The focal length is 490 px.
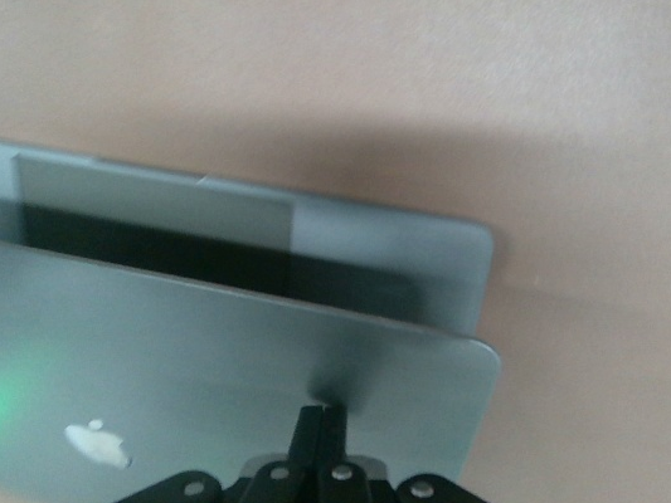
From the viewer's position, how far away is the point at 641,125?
0.580 feet

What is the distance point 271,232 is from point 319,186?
2.8 cm

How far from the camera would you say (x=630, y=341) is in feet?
0.655

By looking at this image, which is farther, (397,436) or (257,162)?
(257,162)

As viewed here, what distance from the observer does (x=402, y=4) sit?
18.4 centimetres

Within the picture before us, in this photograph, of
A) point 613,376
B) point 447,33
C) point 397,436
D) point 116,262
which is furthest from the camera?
point 116,262

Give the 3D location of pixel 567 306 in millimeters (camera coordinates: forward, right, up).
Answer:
(201, 98, -23)

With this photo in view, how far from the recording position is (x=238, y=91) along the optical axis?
206 mm

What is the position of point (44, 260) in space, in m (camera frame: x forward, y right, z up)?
(0.162, -0.095, -0.003)

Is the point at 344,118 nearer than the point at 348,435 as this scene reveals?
No

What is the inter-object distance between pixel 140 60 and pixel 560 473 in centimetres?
26.8

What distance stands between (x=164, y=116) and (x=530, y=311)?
0.180 meters

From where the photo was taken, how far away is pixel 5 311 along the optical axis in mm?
174

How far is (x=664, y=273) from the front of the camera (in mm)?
189

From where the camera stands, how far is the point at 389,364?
5.94 inches

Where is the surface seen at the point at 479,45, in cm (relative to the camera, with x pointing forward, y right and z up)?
(18.1, 5.4, 7.7)

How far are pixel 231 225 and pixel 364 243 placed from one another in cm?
5.9

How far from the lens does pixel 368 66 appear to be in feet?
0.631

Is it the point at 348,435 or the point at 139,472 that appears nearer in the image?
the point at 348,435

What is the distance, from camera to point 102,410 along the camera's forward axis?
7.20 inches

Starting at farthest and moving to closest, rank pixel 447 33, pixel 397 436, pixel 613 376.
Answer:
1. pixel 613 376
2. pixel 447 33
3. pixel 397 436

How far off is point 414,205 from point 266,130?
0.070 metres

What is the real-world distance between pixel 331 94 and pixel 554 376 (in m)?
0.156
